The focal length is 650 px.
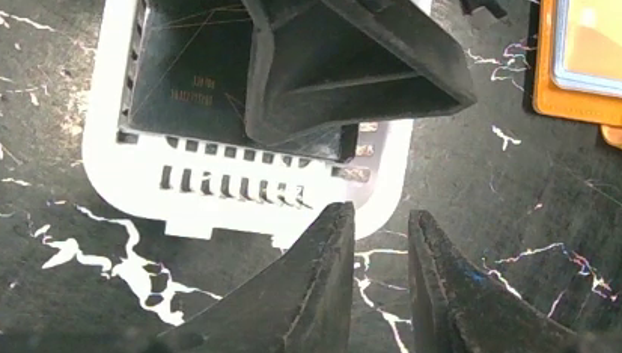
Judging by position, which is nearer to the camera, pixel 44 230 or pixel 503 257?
pixel 44 230

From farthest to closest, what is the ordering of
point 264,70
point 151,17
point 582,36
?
point 582,36 → point 151,17 → point 264,70

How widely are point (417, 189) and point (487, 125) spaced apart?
0.044 meters

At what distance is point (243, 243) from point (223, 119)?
0.165 ft

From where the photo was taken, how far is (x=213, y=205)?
0.727 ft

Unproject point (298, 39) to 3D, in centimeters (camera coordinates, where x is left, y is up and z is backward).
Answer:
(0.3, 3.6, -17.3)

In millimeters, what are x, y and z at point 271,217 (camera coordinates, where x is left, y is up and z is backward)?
(13, -14, -229)

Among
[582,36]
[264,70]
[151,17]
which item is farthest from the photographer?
[582,36]

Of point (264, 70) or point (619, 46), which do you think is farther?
point (619, 46)

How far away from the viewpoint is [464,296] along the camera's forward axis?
90 millimetres

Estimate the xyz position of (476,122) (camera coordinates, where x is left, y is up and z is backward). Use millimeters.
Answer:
(-75, 24, -286)

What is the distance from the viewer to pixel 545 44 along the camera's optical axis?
0.287 metres

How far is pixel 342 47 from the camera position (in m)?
0.173

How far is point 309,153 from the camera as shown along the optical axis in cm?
25.3

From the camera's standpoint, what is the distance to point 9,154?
242 mm

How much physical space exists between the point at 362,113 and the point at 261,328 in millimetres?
122

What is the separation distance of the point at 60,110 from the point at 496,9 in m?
0.160

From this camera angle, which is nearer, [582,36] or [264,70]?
[264,70]

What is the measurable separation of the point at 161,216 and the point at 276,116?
4.9cm

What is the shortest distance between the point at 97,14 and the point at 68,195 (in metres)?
0.067

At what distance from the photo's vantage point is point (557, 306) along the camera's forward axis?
0.298 meters

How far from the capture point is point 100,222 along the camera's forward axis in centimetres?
24.9

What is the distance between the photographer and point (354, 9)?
13.9 cm
